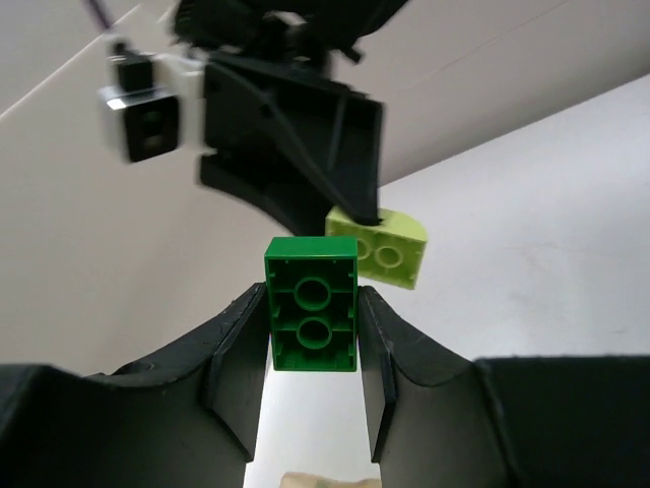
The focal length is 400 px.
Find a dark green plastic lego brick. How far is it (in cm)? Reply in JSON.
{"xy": [310, 269], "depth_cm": 14.0}
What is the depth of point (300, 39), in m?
0.265
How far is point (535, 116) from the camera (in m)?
0.731
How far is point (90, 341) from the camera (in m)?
0.523
